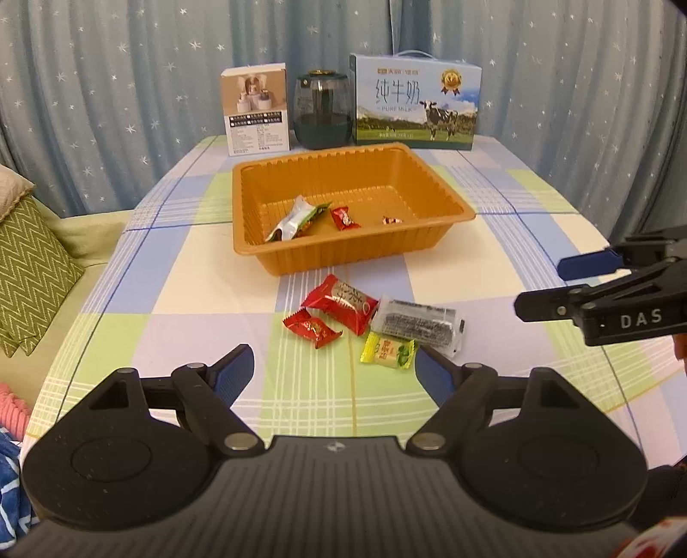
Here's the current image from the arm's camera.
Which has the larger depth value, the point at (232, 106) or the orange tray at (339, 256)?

Looks like the point at (232, 106).

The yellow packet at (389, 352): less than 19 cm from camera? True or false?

False

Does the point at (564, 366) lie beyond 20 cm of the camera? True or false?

True

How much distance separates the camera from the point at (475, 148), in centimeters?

67.5 cm from the camera.

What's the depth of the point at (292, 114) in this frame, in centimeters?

It's roughly 64.8 cm from the lens.

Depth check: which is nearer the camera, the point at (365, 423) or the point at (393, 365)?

The point at (365, 423), by the look of it.

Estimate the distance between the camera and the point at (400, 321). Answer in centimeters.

It's roughly 29.0 cm from the lens.

